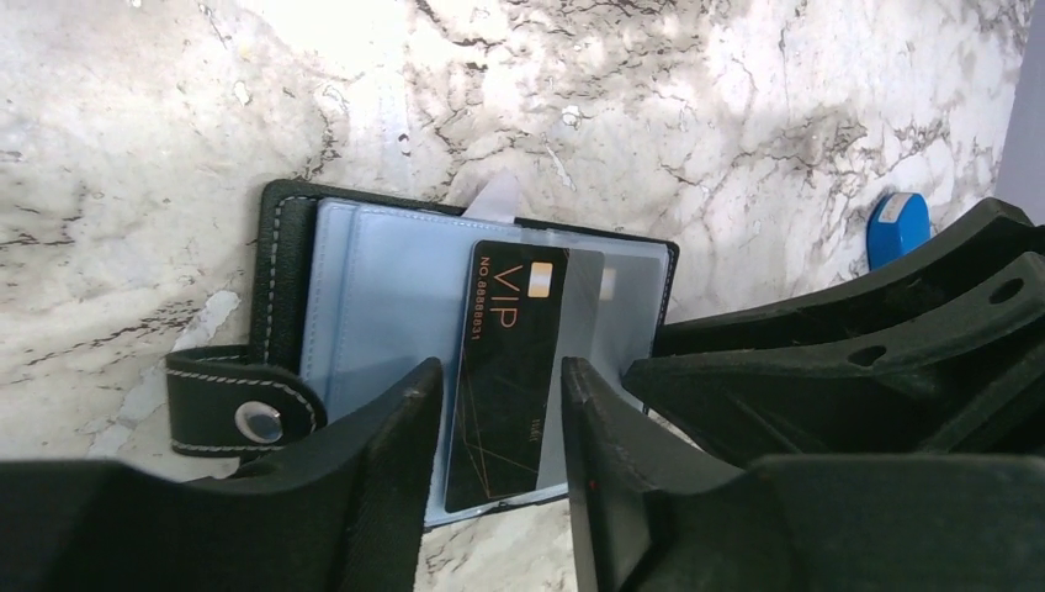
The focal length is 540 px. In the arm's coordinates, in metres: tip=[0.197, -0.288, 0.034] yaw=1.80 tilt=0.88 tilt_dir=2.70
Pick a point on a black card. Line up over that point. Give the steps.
Black card: at (516, 270)
Going straight down, the gripper lands at: (475, 356)
Offset right in the image ≈ 0.015 m
Offset up in the image ≈ 0.024 m
Image right, in the arm's axes = (cos(yaw), sin(yaw)) = (cos(1.80), sin(1.80)) = (-0.227, 0.974)
Image up, in the arm's axes = (-sin(yaw), cos(yaw)) = (-0.974, -0.227)
Move = offset right · image right + offset up · image up = 0.015 · (-0.227, 0.974) + 0.024 · (-0.974, -0.227) = (-0.027, 0.009) m
New position = tip + move = (0.197, -0.288) + (-0.027, 0.009) = (0.170, -0.279) m
Length of the move = √((-0.027)² + 0.009²) = 0.028 m
Lined up to begin with (within 0.02 m)? 0.028 ≥ 0.02, so no
